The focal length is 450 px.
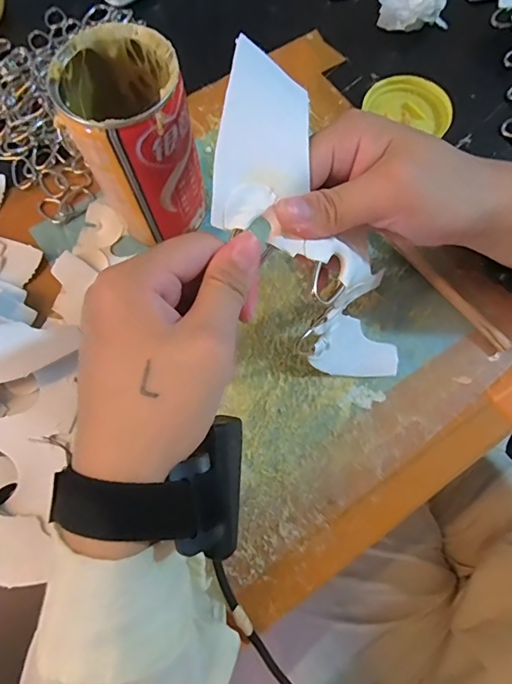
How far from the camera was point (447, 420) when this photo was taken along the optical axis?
0.28m

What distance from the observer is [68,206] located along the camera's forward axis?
1.106 ft

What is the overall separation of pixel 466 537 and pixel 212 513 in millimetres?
337

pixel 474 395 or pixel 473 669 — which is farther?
pixel 473 669

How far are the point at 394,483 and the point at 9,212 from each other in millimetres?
333

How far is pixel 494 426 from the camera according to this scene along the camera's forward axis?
0.912 ft

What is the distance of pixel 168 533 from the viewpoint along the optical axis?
0.559 feet

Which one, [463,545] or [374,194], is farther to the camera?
[463,545]

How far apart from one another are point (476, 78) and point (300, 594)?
1.309 ft

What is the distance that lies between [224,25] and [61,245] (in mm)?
236

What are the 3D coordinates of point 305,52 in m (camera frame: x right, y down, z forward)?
(0.041, -0.241, 0.371)

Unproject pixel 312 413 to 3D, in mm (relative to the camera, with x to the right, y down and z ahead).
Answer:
(36, 46, 285)

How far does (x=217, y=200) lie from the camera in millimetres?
194

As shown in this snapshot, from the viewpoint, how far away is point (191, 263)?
18.8 centimetres

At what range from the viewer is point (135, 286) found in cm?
17.5

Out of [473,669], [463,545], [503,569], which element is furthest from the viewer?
[463,545]

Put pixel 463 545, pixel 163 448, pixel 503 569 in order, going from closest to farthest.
1. pixel 163 448
2. pixel 503 569
3. pixel 463 545

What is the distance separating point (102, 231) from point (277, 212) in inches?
7.14

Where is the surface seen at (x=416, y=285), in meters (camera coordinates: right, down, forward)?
(0.111, -0.039, 0.307)

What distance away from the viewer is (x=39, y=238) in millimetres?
327

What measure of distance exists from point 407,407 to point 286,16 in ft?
1.13

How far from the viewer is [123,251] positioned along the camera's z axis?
32.4 centimetres

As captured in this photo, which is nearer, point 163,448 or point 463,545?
point 163,448
